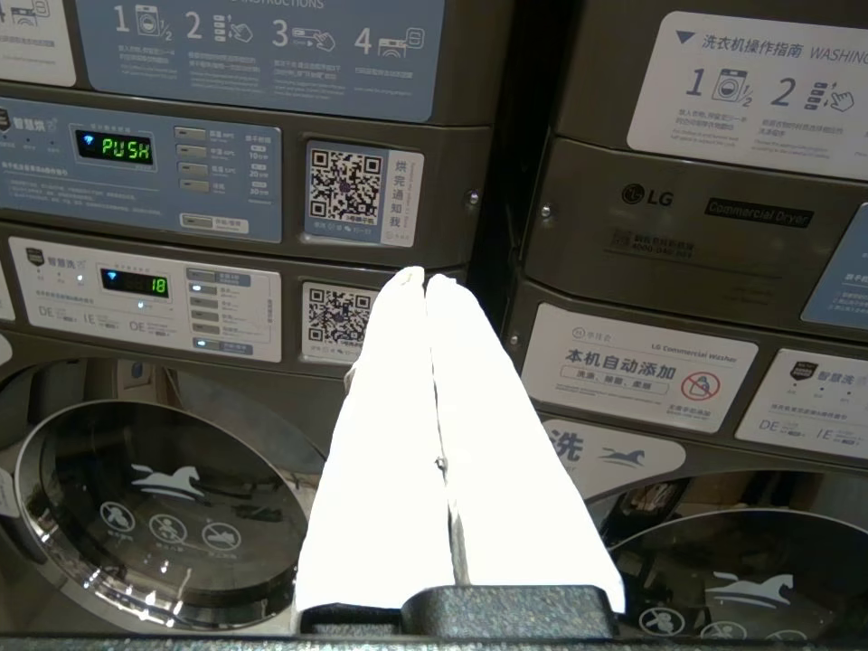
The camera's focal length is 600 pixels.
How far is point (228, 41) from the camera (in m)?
0.460
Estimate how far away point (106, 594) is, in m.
0.877
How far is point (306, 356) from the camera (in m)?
0.617
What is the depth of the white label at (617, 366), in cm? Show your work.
True size ~ 19.1 cm
Edge pixels: (528, 349), (737, 389)
Size in pixels = sqrt((737 - 528)**2 + (389 - 349)**2) = 213 px
Distance from the camera = focal length * true size / size in pixels = 600 * 19.1 / 213 = 53.8 cm
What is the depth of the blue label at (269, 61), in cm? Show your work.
True size ~ 28.0 cm
Edge pixels: (86, 61), (437, 61)
Size in pixels = 437 - 86 = 351 px
Distance from the camera = focal length * true size / size in pixels = 600 * 28.0 / 351 = 47.9 cm
